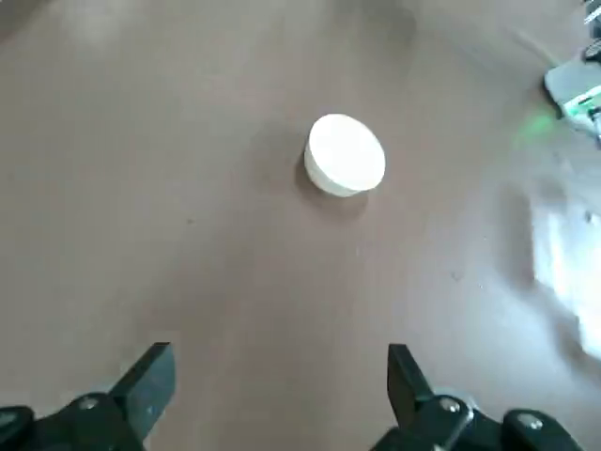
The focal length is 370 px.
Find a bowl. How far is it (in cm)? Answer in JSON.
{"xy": [346, 155], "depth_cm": 51.1}
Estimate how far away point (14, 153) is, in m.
0.37
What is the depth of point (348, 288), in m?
0.48
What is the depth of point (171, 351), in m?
0.14
